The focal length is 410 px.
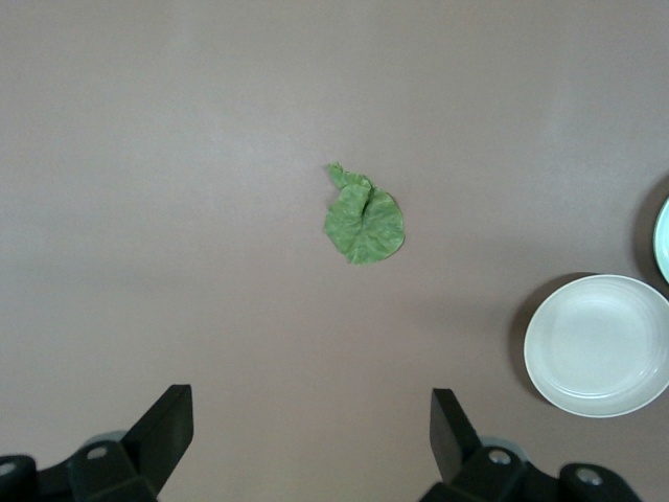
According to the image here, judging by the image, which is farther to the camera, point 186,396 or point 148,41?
point 148,41

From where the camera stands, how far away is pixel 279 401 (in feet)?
2.03

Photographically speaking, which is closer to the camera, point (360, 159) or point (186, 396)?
point (186, 396)

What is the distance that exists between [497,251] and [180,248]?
456 millimetres

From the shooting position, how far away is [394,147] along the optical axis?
0.55 meters

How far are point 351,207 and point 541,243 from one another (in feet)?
0.86

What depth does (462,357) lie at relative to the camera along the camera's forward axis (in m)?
0.58

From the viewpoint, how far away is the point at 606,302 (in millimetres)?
540

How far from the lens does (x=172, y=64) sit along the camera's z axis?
22.35 inches

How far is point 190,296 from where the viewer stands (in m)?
0.61

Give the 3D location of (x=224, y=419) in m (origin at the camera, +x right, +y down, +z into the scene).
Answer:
(-0.178, 0.258, 0.633)

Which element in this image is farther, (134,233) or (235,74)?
(134,233)

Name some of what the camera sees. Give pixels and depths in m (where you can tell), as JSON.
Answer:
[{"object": "mint plate", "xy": [663, 241]}, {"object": "beige plate", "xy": [596, 345], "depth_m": 0.549}]

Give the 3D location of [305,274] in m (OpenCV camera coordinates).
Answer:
(-0.046, 0.028, 0.589)

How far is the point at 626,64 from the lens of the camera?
508 mm

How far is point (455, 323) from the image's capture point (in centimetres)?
57.5

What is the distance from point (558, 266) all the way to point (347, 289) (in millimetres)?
291

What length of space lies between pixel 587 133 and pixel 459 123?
165mm
